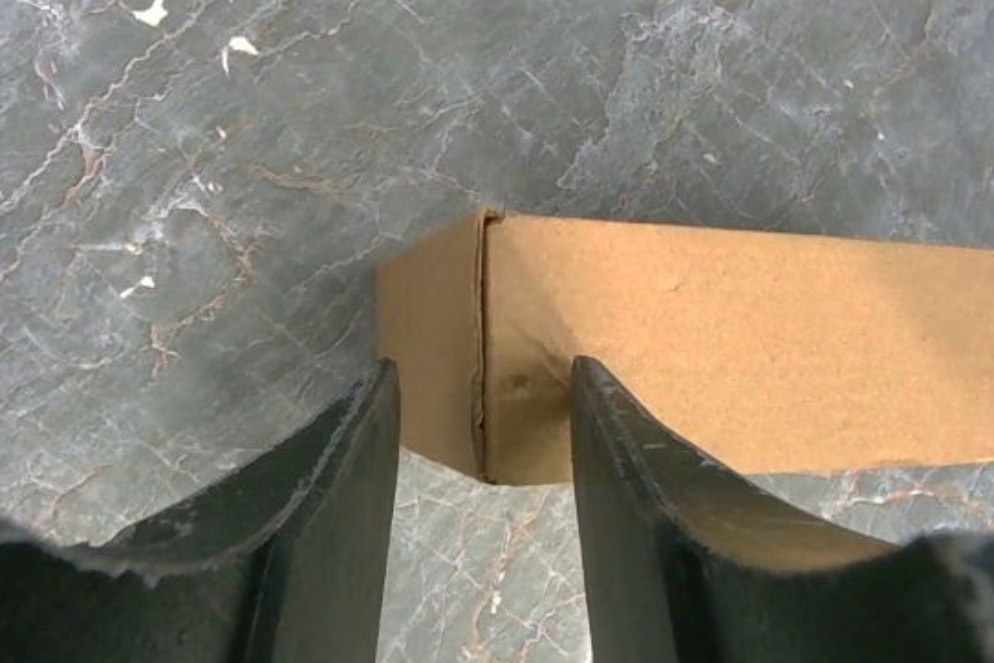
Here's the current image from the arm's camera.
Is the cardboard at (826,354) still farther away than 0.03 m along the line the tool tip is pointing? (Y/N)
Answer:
N
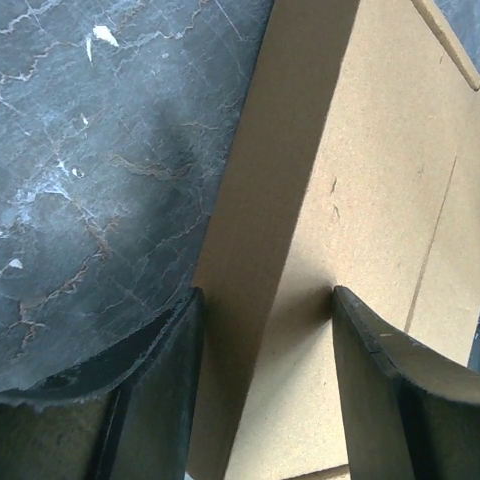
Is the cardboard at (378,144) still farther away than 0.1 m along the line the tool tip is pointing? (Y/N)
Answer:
N
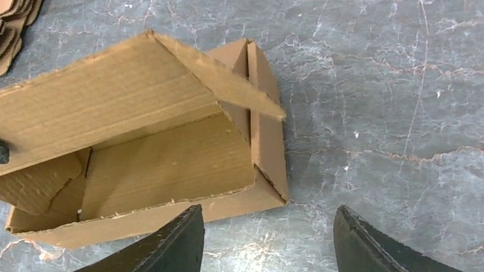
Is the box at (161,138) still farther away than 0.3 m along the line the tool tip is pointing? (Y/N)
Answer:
N
